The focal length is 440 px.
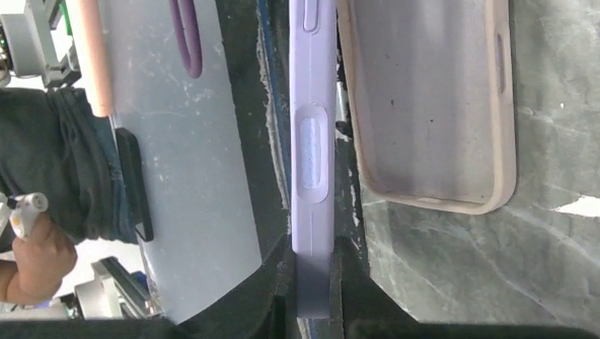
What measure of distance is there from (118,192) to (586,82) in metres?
0.988

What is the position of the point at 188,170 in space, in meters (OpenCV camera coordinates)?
(-0.107, 0.001, 0.436)

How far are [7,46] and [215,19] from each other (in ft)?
2.259

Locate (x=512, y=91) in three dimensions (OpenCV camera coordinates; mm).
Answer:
(73, -27, 147)

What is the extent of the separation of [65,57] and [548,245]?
0.837 metres

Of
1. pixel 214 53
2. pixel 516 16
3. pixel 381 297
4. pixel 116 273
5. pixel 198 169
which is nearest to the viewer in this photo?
pixel 381 297

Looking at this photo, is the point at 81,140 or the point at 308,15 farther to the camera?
the point at 81,140

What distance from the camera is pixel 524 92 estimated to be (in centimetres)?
14.4

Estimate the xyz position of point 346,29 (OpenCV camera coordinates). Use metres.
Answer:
(0.022, -0.065, 0.208)

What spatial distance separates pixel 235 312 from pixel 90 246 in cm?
111.3

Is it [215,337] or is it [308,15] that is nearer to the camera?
[215,337]

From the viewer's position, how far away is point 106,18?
566 mm

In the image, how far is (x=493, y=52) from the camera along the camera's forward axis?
0.145 m

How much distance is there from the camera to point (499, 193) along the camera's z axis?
151mm

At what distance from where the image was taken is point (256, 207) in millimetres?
321

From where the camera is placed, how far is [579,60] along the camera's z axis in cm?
12.8

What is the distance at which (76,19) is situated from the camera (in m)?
0.562

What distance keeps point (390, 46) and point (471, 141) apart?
56 millimetres

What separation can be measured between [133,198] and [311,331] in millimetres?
405

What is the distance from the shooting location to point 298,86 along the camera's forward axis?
4.64 inches

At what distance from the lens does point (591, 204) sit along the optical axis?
13.2 centimetres

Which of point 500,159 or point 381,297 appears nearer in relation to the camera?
point 381,297

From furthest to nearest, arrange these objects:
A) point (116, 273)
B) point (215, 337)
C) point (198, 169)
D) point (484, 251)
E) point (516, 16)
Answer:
1. point (116, 273)
2. point (198, 169)
3. point (484, 251)
4. point (516, 16)
5. point (215, 337)
